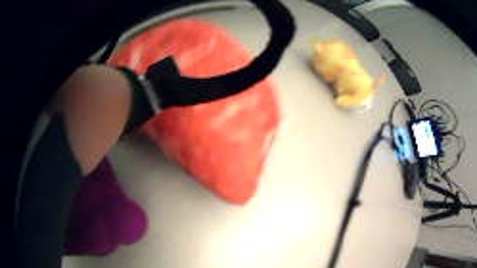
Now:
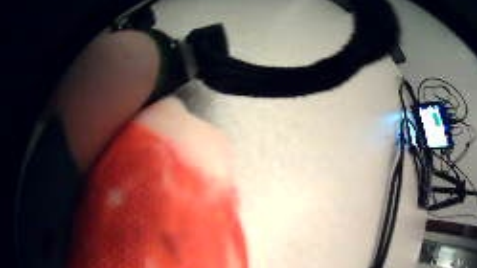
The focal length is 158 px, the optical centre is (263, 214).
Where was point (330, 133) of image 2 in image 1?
[310, 105]
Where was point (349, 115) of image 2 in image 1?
[322, 101]
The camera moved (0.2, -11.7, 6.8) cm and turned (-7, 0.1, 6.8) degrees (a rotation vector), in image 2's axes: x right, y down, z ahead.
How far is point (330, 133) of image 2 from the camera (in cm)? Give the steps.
Match in image 1: (310, 105)
Lens distortion: too large to triangulate
Estimated depth ≈ 7.8 cm
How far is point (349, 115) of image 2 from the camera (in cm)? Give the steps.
Match in image 1: (322, 101)
Lens distortion: too large to triangulate
Estimated depth ≈ 8.2 cm
